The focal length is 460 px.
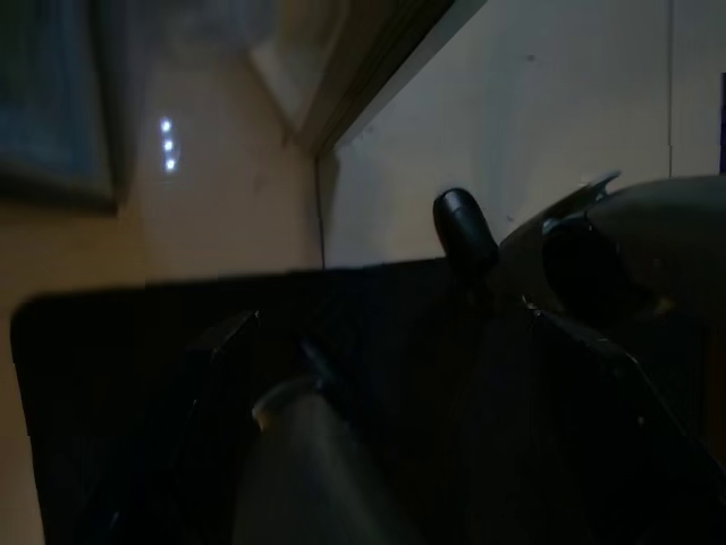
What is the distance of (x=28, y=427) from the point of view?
58.5cm

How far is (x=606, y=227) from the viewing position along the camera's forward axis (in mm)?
295

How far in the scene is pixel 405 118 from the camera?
24.12 inches

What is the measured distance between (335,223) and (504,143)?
10.52 inches

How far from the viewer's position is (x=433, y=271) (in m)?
0.655

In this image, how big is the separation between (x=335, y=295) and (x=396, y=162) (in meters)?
0.202

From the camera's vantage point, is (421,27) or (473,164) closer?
(421,27)

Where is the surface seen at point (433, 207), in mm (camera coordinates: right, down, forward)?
(100, -97, 637)

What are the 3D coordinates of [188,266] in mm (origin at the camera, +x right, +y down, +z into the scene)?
(-230, -14, 601)

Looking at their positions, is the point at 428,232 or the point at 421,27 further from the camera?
the point at 428,232

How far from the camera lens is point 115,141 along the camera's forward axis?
0.559m

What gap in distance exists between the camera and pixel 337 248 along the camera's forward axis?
628 millimetres

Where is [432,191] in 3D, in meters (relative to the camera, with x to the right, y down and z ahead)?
(0.099, -0.120, 0.642)

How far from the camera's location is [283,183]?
0.605 m

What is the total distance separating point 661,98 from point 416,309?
49.2cm

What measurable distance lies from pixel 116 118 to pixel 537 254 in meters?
0.511

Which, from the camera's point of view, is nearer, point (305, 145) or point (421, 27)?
point (421, 27)

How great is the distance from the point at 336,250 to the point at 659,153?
20.54 inches

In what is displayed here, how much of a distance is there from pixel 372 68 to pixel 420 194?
0.381 m

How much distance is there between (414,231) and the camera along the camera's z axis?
2.122ft

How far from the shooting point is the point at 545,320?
102 mm
